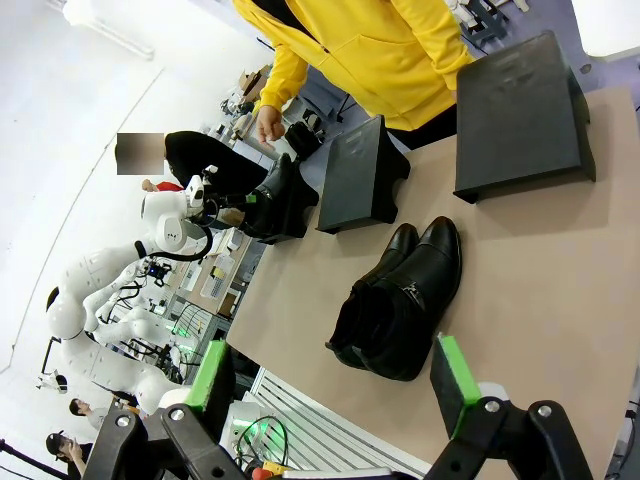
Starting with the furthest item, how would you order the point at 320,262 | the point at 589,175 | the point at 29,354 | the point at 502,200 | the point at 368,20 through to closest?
the point at 29,354, the point at 320,262, the point at 368,20, the point at 502,200, the point at 589,175

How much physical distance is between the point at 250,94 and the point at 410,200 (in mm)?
4451

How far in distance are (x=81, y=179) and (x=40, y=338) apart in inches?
87.00

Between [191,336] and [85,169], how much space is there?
3.44 m

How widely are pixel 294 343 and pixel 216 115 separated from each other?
5135 mm

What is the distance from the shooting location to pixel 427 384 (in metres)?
0.48

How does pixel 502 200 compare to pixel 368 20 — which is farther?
pixel 368 20

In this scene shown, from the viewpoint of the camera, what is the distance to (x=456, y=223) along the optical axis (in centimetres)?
58.9

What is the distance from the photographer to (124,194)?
14.479ft

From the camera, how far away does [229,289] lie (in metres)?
2.09

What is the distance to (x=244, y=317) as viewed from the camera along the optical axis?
46.56 inches

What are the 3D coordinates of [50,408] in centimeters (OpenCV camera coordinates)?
(-365.4, 218.3, 355.4)

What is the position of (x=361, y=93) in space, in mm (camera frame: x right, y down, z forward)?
(104, -396, 874)

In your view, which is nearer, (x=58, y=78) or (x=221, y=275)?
(x=221, y=275)

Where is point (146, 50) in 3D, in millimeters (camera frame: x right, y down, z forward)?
(-2554, -2875, 4325)

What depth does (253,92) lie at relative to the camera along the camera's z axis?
178.78 inches

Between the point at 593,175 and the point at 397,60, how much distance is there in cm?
52.8

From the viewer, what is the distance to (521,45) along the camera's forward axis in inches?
18.09

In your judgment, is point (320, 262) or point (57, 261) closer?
point (320, 262)

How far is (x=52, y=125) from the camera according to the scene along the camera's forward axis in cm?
378.0

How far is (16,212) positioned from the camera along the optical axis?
3544mm

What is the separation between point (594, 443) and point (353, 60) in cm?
85.2

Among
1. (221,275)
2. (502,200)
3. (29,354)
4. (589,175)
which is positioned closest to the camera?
(589,175)
